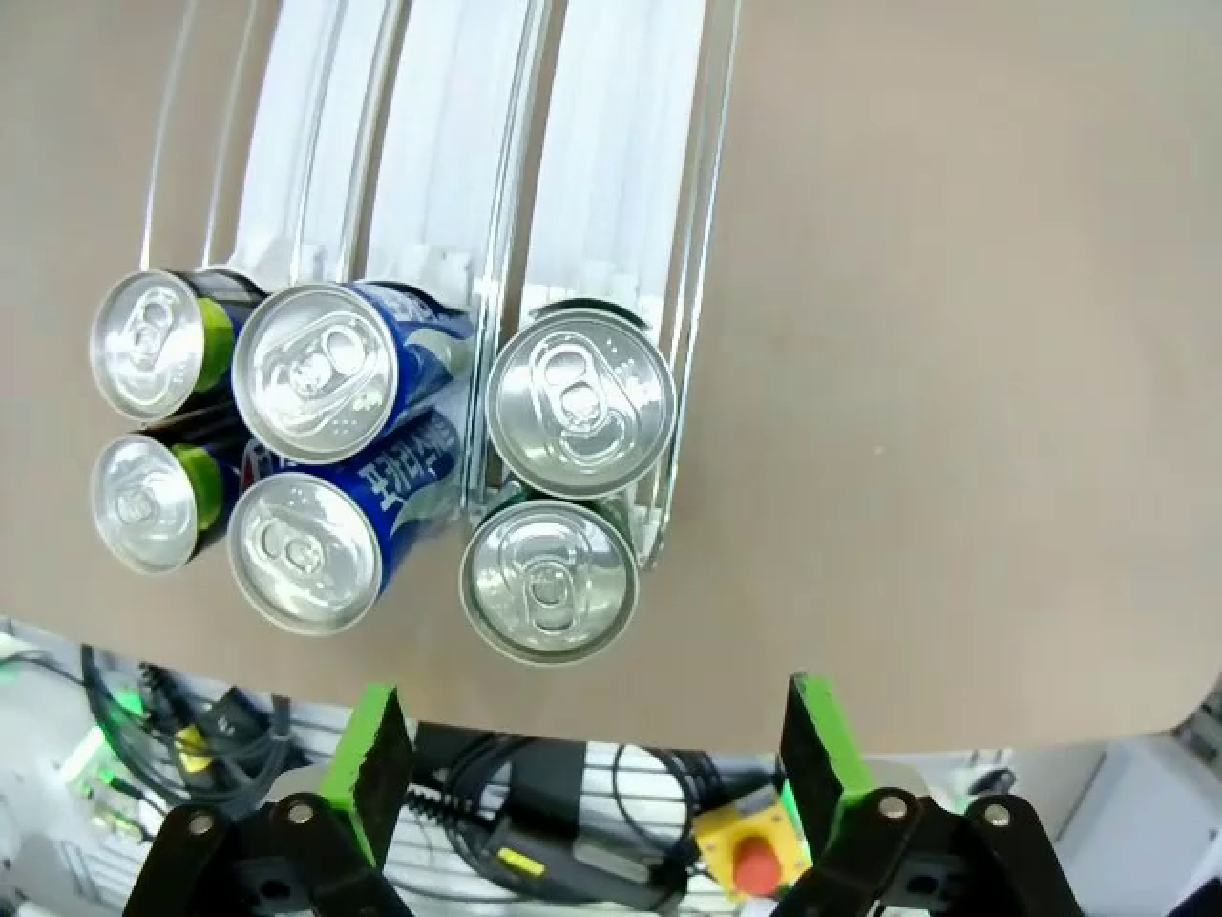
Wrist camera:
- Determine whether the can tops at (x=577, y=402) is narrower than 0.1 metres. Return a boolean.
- true
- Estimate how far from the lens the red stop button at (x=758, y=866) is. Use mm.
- The red stop button at (x=758, y=866) sits about 453 millimetres away.
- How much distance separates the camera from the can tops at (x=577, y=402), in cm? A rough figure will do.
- 18 centimetres, roughly.
